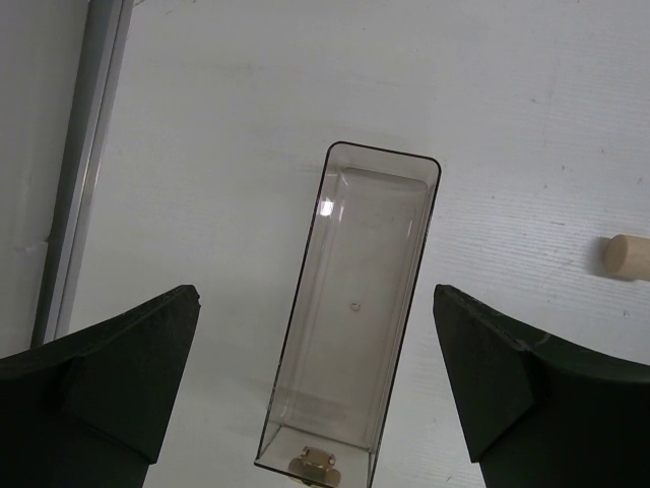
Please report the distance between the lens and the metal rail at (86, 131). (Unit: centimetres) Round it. 43
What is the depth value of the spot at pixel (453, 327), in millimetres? 127
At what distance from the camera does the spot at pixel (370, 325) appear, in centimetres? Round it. 32
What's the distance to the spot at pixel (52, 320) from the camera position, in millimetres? 414
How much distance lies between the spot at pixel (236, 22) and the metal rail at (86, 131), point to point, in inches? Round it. 8
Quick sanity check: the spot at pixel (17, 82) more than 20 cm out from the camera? Yes
